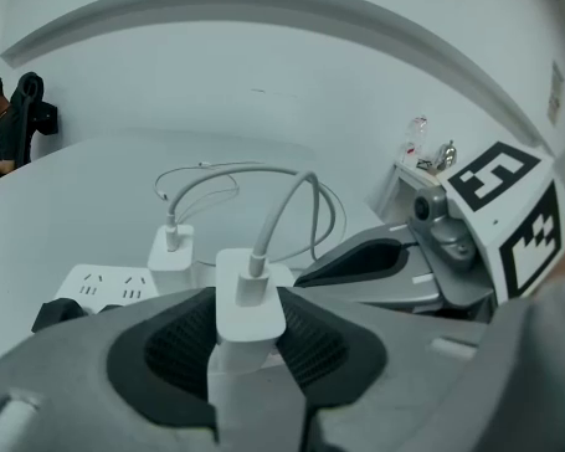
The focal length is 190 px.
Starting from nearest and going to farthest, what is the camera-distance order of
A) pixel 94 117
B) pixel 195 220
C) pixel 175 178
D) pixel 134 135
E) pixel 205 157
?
1. pixel 195 220
2. pixel 175 178
3. pixel 205 157
4. pixel 134 135
5. pixel 94 117

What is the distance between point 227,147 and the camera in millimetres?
655

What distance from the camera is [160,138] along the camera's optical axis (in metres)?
0.62

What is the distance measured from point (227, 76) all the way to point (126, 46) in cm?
68.5

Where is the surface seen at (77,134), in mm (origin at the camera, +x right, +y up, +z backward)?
(-1515, 651, -781)

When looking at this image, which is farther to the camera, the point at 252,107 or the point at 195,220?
the point at 252,107

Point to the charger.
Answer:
(248, 289)

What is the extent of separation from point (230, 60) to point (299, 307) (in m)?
1.08

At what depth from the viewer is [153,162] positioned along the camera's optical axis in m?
0.42

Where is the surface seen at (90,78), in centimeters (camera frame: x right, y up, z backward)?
(-121.1, 93.6, -57.8)

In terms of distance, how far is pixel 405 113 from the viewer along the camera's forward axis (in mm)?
891

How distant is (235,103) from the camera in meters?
0.83

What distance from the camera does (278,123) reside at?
0.91 m

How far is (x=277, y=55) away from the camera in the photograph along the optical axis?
70.2cm

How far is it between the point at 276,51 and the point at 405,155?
0.92m

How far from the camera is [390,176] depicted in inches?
43.65

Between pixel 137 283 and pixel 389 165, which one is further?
pixel 389 165

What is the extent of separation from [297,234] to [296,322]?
22.6 centimetres
